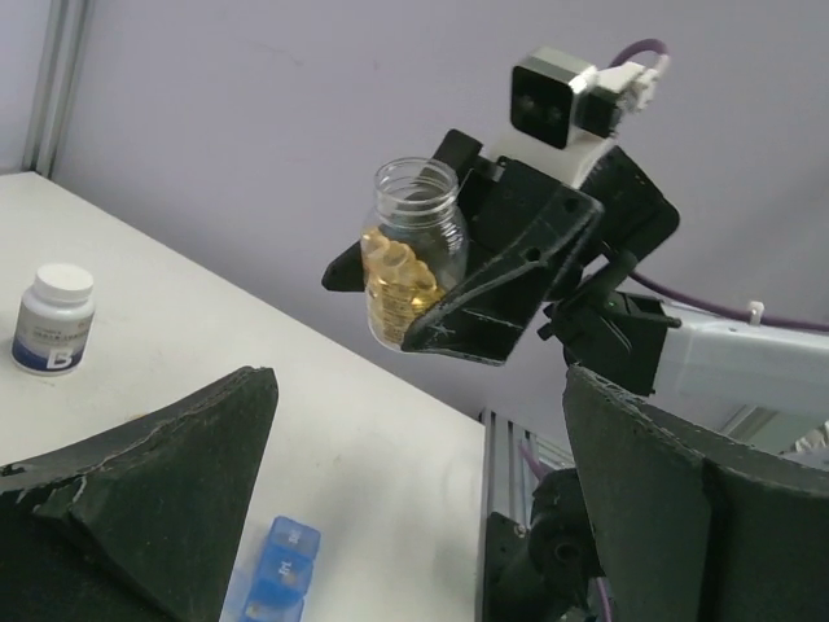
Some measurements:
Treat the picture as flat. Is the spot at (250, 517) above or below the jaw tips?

In the picture, the spot at (250, 517) is below the jaw tips.

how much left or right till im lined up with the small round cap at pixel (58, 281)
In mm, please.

283 mm left or so.

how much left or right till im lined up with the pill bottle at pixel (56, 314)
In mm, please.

286 mm left or so.

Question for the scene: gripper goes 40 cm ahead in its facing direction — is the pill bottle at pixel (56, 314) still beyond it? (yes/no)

No

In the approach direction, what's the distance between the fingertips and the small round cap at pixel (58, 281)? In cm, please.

Still 18.8 cm.

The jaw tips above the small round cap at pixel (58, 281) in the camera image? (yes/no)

No.

